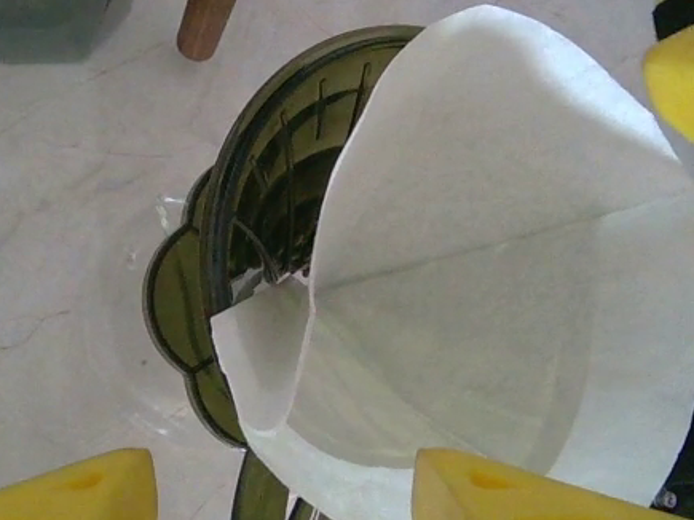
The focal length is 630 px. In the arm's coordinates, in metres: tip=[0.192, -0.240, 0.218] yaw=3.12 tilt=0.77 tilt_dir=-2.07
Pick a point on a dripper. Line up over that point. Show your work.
Dripper: at (257, 177)
Going straight down, the gripper lands at: (253, 471)
Error right in the image ≈ 0.005 m
Error up in the image ≈ 0.054 m
Image right, in the arm's axes = (cos(yaw), sin(yaw)) = (cos(3.12), sin(3.12)) = (-1.000, 0.022)
Image up, in the arm's axes = (-sin(yaw), cos(yaw)) = (-0.022, -1.000)
Move = error right × image right + error up × image up = 0.005 × (-1.000, 0.022) + 0.054 × (-0.022, -1.000) = (-0.006, -0.054) m
Goal = tip + move = (0.192, -0.240) + (-0.006, -0.054) = (0.186, -0.294) m
Distance to move = √((-0.006)² + (-0.054)²) = 0.054 m
Lined up before moving (within 0.02 m)? 0.054 ≥ 0.02, so no
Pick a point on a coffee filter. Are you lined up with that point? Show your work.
Coffee filter: at (512, 291)
Going straight down, the gripper lands at: (253, 471)
Error right in the image ≈ 0.067 m
Error up in the image ≈ 0.034 m
Image right, in the arm's axes = (cos(yaw), sin(yaw)) = (cos(3.12), sin(3.12)) = (-1.000, 0.022)
Image up, in the arm's axes = (-sin(yaw), cos(yaw)) = (-0.022, -1.000)
Move = error right × image right + error up × image up = 0.067 × (-1.000, 0.022) + 0.034 × (-0.022, -1.000) = (-0.068, -0.033) m
Goal = tip + move = (0.192, -0.240) + (-0.068, -0.033) = (0.124, -0.273) m
Distance to move = √((-0.068)² + (-0.033)²) = 0.076 m
Lined up (within 0.02 m)? 0.076 ≥ 0.02, so no
